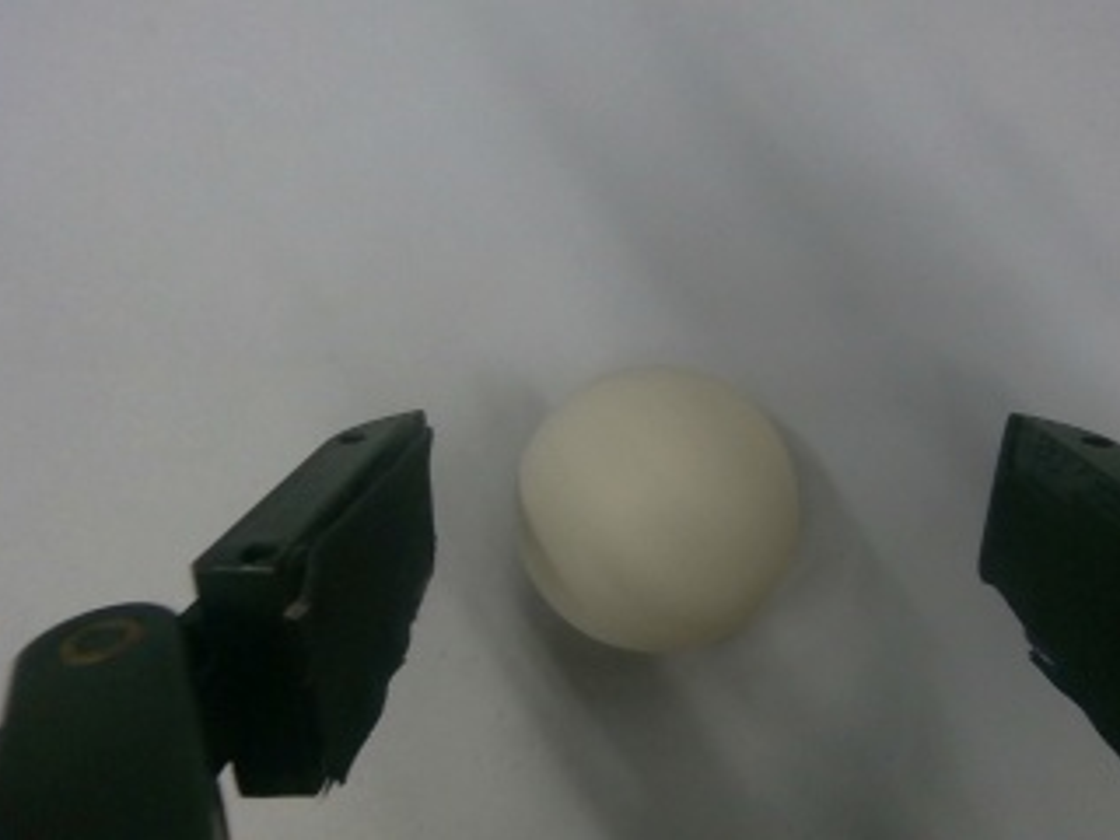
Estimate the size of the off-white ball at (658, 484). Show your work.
Physical span ≈ 3.7 cm
Edges: (652, 368), (667, 648)
Span in the image = √((667 - 652)² + (648 - 368)²) = 280 px
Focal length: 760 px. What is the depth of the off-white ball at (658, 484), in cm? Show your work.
Depth = focal length · physical span / span in the image = 760 · 3.7 / 280 = 10.0 cm
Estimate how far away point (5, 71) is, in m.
0.14
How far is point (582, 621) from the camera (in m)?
0.10
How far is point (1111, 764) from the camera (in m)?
0.13
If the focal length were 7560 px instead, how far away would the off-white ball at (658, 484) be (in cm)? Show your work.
Depth = focal length · physical span / span in the image = 7560 · 3.7 / 280 = 99.9 cm
